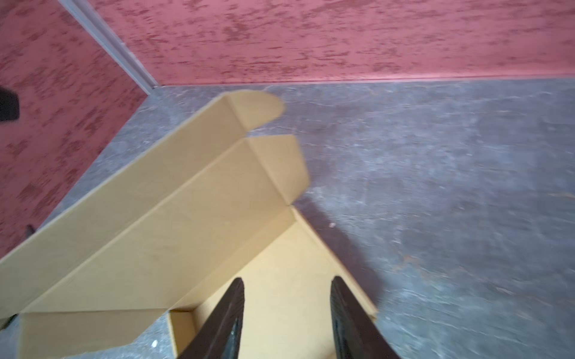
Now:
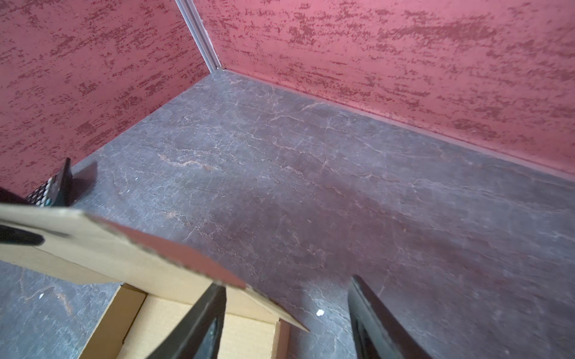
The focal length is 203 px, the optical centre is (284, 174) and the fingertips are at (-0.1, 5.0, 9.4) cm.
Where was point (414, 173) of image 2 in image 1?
[359, 111]
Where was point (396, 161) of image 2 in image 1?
[344, 107]
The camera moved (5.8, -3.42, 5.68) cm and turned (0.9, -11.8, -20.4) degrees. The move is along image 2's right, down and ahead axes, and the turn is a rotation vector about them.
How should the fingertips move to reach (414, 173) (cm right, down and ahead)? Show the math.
In image 1: (359, 111)
Lens distortion: small, but non-square pixels can throw off triangulation
Depth ≈ 27.6 cm
Right of the camera ≈ 17.8 cm
Down from the camera ≈ 0.0 cm
Offset = (right, down, depth) - fingertips = (17.8, 0.0, 27.6) - (-0.1, 5.0, 9.4) = (17.9, -5.0, 18.2) cm
Between the fingers? no
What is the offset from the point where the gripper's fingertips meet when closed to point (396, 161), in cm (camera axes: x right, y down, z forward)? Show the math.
In image 1: (344, 107)
Lens distortion: small, but non-square pixels can throw off triangulation
Depth ≈ 29.5 cm
Right of the camera ≈ 16.5 cm
Down from the camera ≈ -1.8 cm
Offset = (right, down, depth) - fingertips = (16.5, -1.8, 29.5) - (-0.1, 5.0, 9.4) = (16.6, -6.8, 20.1) cm
Between the fingers? no
